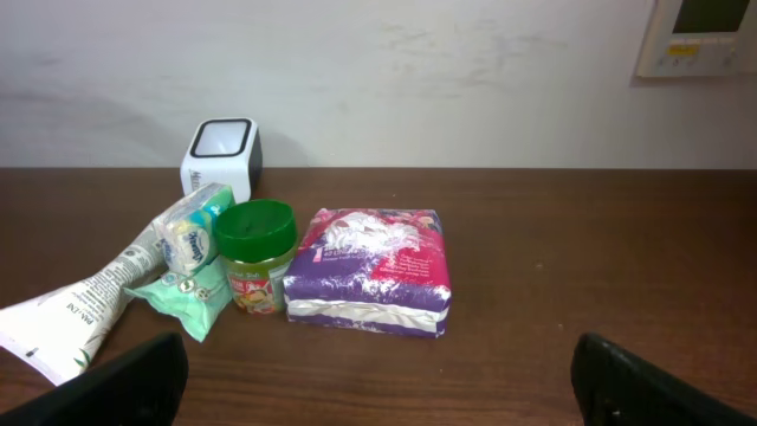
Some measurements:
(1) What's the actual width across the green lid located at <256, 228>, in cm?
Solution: 6.4 centimeters
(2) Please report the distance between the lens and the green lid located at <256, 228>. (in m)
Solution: 0.310 meters
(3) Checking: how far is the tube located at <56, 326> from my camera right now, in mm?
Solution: 277 millimeters
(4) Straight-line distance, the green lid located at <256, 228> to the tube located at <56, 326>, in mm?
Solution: 157 millimeters
